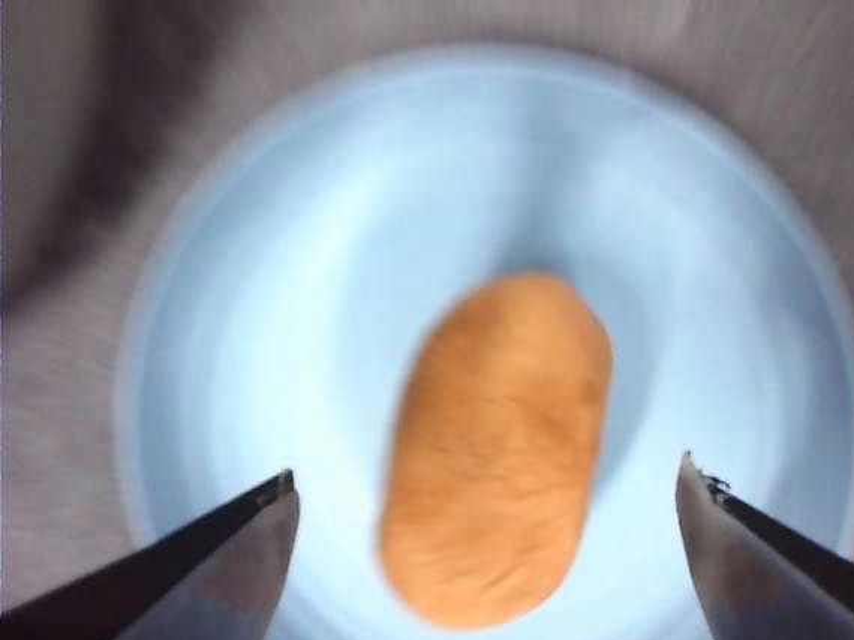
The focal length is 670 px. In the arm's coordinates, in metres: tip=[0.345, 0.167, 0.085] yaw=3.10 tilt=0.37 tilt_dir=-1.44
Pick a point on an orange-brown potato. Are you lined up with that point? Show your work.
Orange-brown potato: at (498, 447)
Going straight down, the gripper lands at: (495, 474)
Gap right in the image ≈ 0.001 m
Gap up in the image ≈ 0.006 m
Image right, in the arm's axes = (cos(yaw), sin(yaw)) = (cos(3.10), sin(3.10)) = (-0.999, 0.042)
Image up, in the arm's axes = (-sin(yaw), cos(yaw)) = (-0.042, -0.999)
Move = gap right · image right + gap up · image up = 0.001 · (-0.999, 0.042) + 0.006 · (-0.042, -0.999) = (-0.001, -0.006) m
New position = tip + move = (0.345, 0.167) + (-0.001, -0.006) = (0.344, 0.161) m
Length of the move = √((-0.001)² + (-0.006)²) = 0.006 m
Lined up (within 0.02 m)? 0.006 < 0.02, so yes
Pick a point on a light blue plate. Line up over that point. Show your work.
Light blue plate: at (300, 225)
Going straight down, the gripper lands at: (495, 474)
Gap right in the image ≈ -0.059 m
Gap up in the image ≈ 0.064 m
Image right, in the arm's axes = (cos(yaw), sin(yaw)) = (cos(3.10), sin(3.10)) = (-0.999, 0.042)
Image up, in the arm's axes = (-sin(yaw), cos(yaw)) = (-0.042, -0.999)
Move = gap right · image right + gap up · image up = -0.059 · (-0.999, 0.042) + 0.064 · (-0.042, -0.999) = (0.056, -0.066) m
New position = tip + move = (0.345, 0.167) + (0.056, -0.066) = (0.401, 0.101) m
Length of the move = √(0.056² + (-0.066)²) = 0.087 m
Lined up before moving (within 0.02 m)? 0.087 ≥ 0.02, so no
